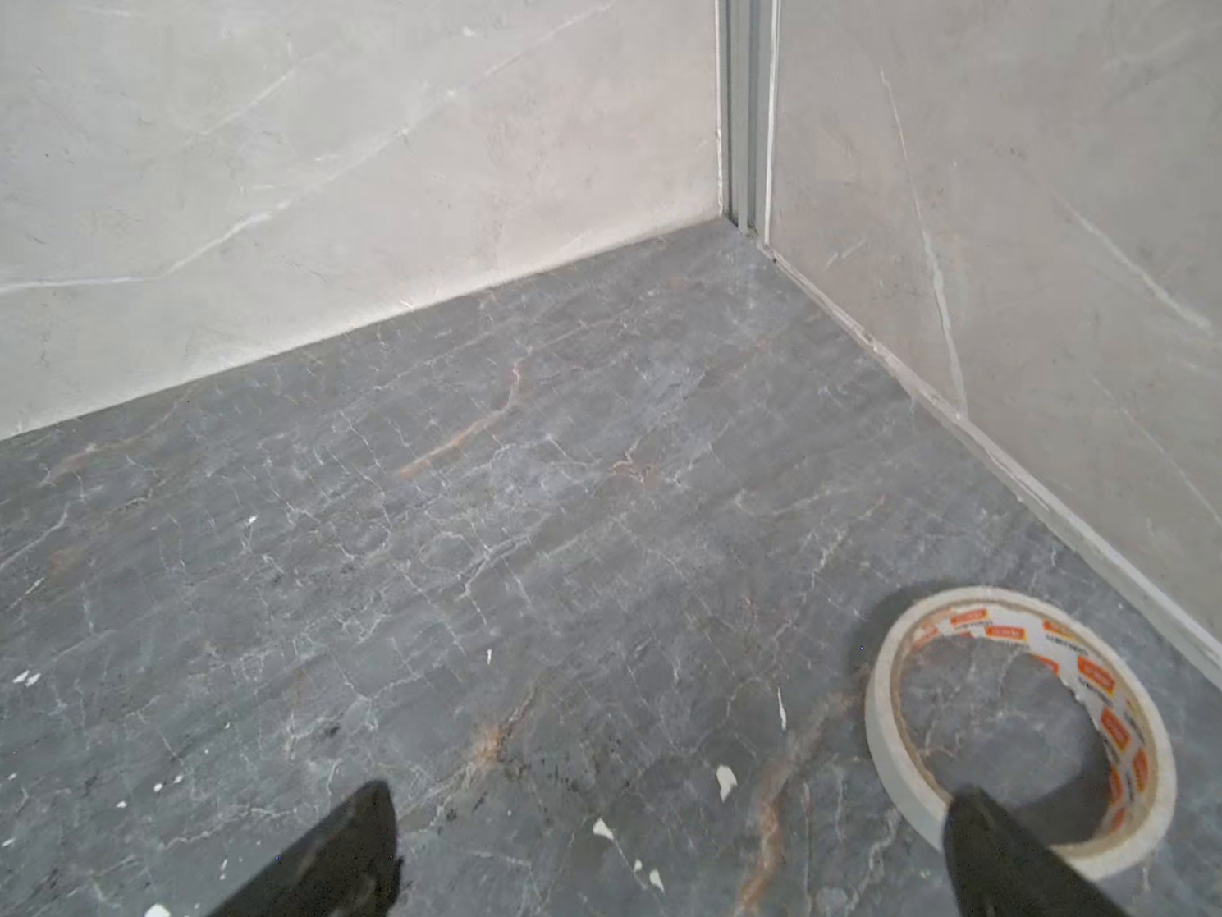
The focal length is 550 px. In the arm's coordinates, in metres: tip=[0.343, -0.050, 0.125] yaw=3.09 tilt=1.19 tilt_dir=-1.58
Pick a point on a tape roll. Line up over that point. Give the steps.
Tape roll: at (989, 613)
Going straight down, the gripper lands at: (700, 906)
Gap right in the picture ≈ 0.118 m
Gap up in the picture ≈ 0.085 m
Picture right, in the arm's axes = (cos(yaw), sin(yaw)) = (cos(3.09), sin(3.09)) = (-0.999, 0.052)
Picture up, in the arm's axes = (-sin(yaw), cos(yaw)) = (-0.052, -0.999)
Move = gap right × picture right + gap up × picture up = 0.118 × (-0.999, 0.052) + 0.085 × (-0.052, -0.999) = (-0.122, -0.079) m
New position = tip + move = (0.343, -0.050) + (-0.122, -0.079) = (0.221, -0.129) m
Length of the move = √((-0.122)² + (-0.079)²) = 0.145 m
Lined up before the move (within 0.02 m)? 0.145 ≥ 0.02, so no
